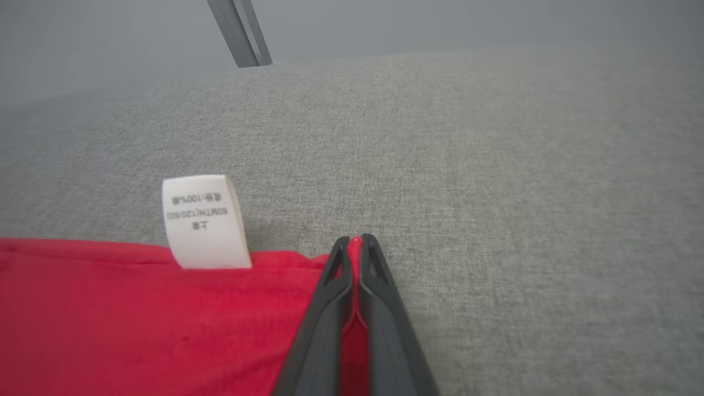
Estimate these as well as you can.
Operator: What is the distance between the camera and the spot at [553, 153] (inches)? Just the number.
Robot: 4.6
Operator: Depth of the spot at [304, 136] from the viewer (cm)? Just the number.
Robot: 14.4
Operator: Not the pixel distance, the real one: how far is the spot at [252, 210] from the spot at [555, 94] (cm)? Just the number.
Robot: 16.6
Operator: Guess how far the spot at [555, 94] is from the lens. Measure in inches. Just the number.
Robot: 5.6
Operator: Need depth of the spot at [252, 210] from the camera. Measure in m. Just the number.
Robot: 0.116
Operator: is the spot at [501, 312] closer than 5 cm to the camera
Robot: no
